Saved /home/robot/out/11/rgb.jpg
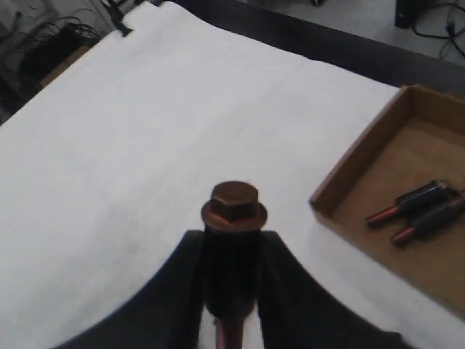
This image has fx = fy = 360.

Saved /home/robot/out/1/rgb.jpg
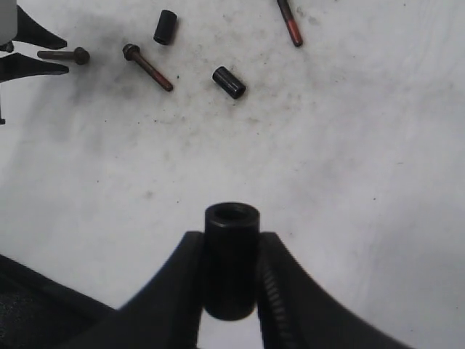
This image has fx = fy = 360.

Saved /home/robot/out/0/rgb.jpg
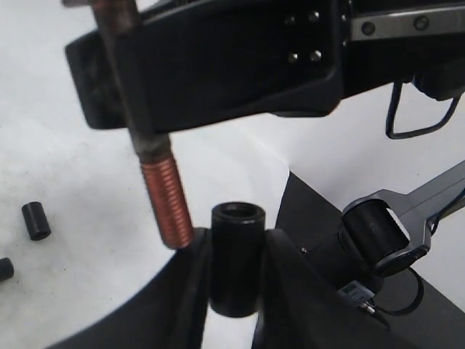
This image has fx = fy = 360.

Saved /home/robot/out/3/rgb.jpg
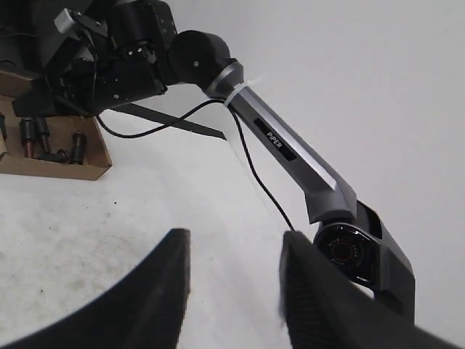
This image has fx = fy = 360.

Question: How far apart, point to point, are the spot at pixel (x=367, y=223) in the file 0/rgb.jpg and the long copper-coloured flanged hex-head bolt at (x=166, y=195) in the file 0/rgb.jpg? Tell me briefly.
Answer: Roughly 44.3 cm in a straight line.

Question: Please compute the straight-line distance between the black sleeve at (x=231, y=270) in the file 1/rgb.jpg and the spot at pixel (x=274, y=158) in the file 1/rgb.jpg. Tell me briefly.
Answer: I get 25.6 cm.

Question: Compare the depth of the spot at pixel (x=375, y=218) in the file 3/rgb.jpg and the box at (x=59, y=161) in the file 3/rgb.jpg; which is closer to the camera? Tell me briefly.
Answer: The nearer one is the spot at pixel (x=375, y=218) in the file 3/rgb.jpg.

